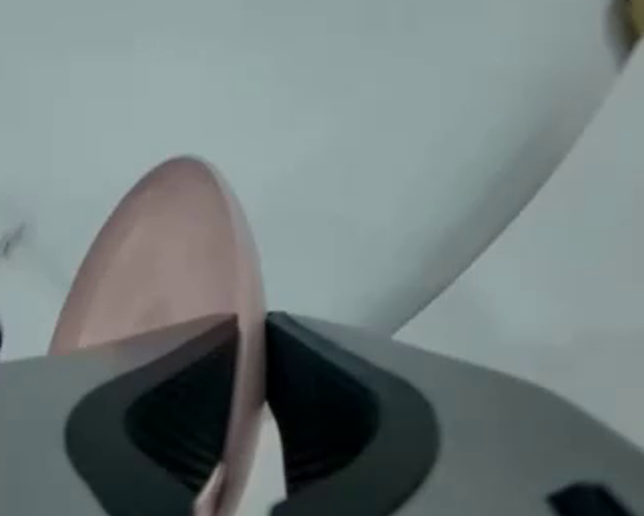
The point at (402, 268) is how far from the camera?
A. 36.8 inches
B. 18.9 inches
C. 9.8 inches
B
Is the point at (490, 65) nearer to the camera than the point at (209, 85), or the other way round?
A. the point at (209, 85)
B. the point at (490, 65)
A
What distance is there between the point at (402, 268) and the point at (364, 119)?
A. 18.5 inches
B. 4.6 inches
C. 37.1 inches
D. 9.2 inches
D
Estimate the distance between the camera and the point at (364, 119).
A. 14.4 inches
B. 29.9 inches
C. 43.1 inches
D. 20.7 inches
A
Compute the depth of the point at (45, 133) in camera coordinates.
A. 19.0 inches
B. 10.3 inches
B
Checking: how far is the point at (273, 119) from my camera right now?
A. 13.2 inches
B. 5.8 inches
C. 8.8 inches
A
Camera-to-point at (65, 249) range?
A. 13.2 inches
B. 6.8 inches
A
